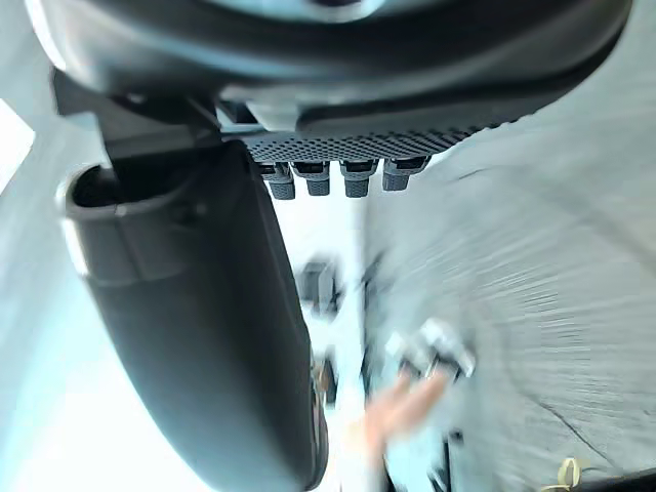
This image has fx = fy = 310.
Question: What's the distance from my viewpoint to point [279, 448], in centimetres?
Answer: 7 centimetres

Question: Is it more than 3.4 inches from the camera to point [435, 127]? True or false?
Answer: false

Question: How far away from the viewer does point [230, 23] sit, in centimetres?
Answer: 4 centimetres

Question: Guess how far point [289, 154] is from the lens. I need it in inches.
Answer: 3 inches

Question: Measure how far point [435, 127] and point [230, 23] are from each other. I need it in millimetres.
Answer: 43 millimetres

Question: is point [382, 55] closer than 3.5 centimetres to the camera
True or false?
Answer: false

